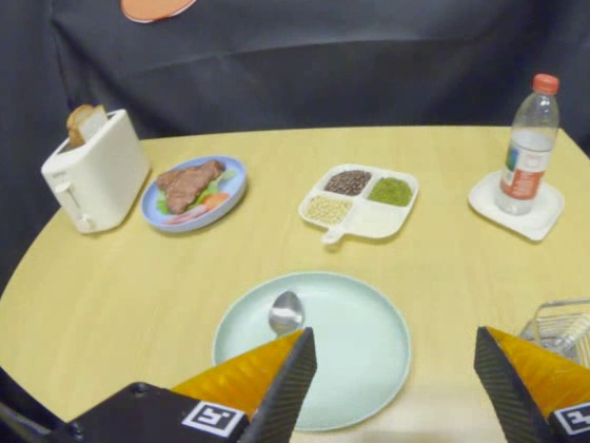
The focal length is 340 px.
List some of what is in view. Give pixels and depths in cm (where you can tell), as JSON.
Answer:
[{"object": "divided tray", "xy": [360, 204], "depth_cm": 49.6}, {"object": "table", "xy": [449, 265], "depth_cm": 39.1}, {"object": "bottle", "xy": [529, 147], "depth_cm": 34.1}, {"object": "plate", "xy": [354, 349], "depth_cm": 32.9}, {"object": "holder", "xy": [577, 333], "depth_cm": 23.9}, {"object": "toaster", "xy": [93, 172]}]

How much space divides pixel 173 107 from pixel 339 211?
2.229ft

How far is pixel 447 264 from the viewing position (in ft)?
1.292

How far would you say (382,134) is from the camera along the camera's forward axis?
68.8cm

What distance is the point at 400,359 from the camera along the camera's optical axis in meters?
0.300

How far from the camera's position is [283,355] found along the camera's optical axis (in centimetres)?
12.7

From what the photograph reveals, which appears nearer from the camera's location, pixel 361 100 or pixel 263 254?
pixel 263 254

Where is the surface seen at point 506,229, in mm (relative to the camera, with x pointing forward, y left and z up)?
(409, -291, -18)

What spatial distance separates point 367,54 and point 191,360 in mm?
784

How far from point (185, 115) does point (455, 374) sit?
0.936 meters

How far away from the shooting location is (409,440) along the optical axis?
0.236m

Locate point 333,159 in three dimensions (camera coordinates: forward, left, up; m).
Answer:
(0.636, -0.071, 0.134)

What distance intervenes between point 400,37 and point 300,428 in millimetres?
853

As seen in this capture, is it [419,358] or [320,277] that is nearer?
[419,358]

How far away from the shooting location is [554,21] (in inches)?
19.74

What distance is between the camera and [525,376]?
0.083m

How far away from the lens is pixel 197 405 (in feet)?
0.274

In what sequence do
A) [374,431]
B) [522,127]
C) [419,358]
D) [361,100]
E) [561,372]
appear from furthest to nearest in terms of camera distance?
[361,100]
[522,127]
[419,358]
[374,431]
[561,372]
